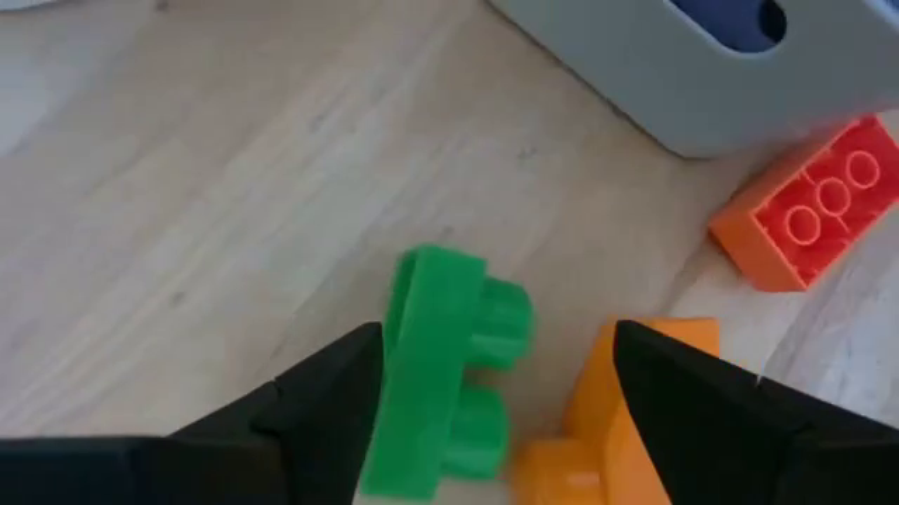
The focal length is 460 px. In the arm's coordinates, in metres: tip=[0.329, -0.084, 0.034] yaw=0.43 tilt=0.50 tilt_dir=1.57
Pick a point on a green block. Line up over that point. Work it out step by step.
Green block: at (450, 366)
Going straight down, the gripper lands at: (481, 332)
Gap right in the picture ≈ -0.008 m
Gap up in the picture ≈ -0.008 m
Picture right, in the arm's axes = (cos(yaw), sin(yaw)) = (cos(0.43), sin(0.43)) = (0.909, 0.417)
Picture up, in the arm's axes = (-sin(yaw), cos(yaw)) = (-0.417, 0.909)
Move = gap right · picture right + gap up · picture up = -0.008 · (0.909, 0.417) + (-0.008) · (-0.417, 0.909) = (-0.004, -0.011) m
New position = tip + move = (0.329, -0.084) + (-0.004, -0.011) = (0.325, -0.095) m
Length of the move = √((-0.004)² + (-0.011)²) = 0.012 m
Lined up to begin with (within 0.02 m)? 0.012 < 0.02, so yes
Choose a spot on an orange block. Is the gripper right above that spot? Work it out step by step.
Orange block: at (617, 420)
Going straight down, the gripper lands at: (481, 332)
Gap right in the picture ≈ 0.038 m
Gap up in the picture ≈ -0.024 m
Picture right, in the arm's axes = (cos(yaw), sin(yaw)) = (cos(0.43), sin(0.43)) = (0.909, 0.417)
Picture up, in the arm's axes = (-sin(yaw), cos(yaw)) = (-0.417, 0.909)
Move = gap right · picture right + gap up · picture up = 0.038 · (0.909, 0.417) + (-0.024) · (-0.417, 0.909) = (0.045, -0.006) m
New position = tip + move = (0.329, -0.084) + (0.045, -0.006) = (0.374, -0.090) m
Length of the move = √(0.045² + (-0.006)²) = 0.045 m
Lined up (within 0.02 m)? 0.045 ≥ 0.02, so no
